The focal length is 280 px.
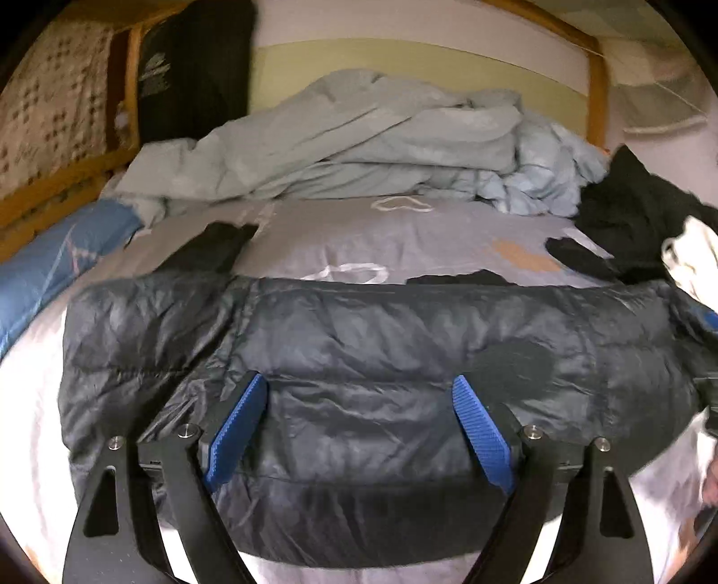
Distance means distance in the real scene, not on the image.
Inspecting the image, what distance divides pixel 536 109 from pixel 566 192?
1.071 feet

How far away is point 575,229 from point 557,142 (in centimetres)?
27.1

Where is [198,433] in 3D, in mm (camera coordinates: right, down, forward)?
(-53, 45, 72)

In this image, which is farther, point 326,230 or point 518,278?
point 326,230

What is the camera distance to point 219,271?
31.6cm

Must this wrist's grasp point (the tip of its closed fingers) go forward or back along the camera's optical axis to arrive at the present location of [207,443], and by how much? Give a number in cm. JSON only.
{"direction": "back", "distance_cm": 6.2}

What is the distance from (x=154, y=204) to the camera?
0.526 metres

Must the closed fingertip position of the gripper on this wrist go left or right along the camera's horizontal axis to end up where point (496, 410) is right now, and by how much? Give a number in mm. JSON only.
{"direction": "right", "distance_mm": 51}

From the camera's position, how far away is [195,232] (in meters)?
0.479

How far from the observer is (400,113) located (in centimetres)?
52.2

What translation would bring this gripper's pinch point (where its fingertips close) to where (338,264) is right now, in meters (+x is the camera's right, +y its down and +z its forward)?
(-0.027, -0.083, 0.256)

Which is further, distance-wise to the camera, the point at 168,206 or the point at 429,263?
the point at 168,206

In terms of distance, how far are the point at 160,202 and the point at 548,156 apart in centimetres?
106.2

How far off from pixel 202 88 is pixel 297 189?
2.037 ft

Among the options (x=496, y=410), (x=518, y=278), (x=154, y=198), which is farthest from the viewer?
(x=154, y=198)

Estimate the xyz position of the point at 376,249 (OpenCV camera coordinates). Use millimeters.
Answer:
(29, -77, 428)

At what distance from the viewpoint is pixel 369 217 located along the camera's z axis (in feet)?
1.778

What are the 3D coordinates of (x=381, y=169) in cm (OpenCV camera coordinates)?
(5.7, -31.0, 61.0)

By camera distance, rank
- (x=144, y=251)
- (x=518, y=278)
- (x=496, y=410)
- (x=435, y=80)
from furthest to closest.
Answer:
(x=435, y=80) → (x=144, y=251) → (x=518, y=278) → (x=496, y=410)

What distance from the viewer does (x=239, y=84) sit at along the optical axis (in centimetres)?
67.3

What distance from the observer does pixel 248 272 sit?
35.5 cm

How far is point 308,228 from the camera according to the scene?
489 mm

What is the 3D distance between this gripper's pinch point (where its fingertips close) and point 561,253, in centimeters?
47.1

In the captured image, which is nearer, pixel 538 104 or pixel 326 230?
pixel 326 230

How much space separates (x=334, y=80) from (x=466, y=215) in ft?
1.775

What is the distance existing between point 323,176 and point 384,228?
0.763ft

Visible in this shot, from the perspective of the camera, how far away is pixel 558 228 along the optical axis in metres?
0.572
